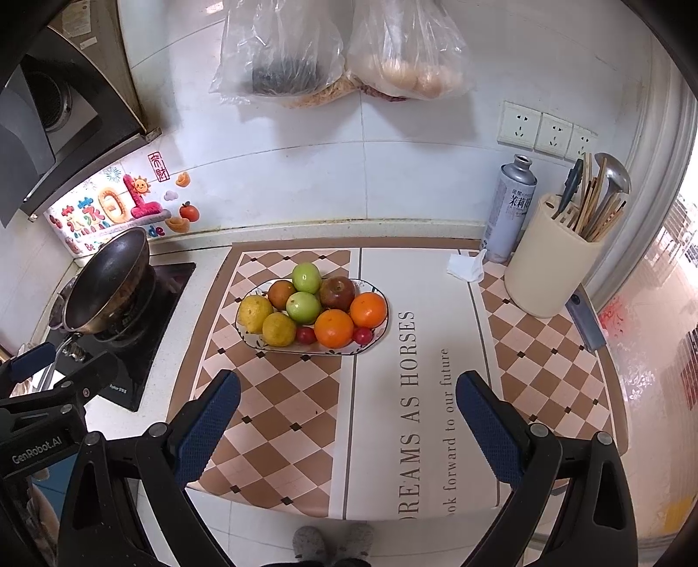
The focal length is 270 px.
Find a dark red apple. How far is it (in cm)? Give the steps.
Position in the image: (337, 292)
Edges: (319, 290), (355, 295)
Apparent size = sqrt((355 - 319)^2 + (295 - 290)^2) = 36 px
Actual size: about 6.1 cm
Distance = focal length * actual size / apparent size = 270 * 6.1 / 36 = 45.8 cm
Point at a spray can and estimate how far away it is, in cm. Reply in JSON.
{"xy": [511, 207], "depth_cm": 42.5}
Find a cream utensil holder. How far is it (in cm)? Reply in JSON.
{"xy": [552, 266], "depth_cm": 35.8}
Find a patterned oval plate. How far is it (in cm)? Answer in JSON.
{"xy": [248, 338], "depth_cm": 44.5}
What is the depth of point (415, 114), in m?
0.386
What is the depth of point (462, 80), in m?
0.256
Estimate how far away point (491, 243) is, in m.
0.513
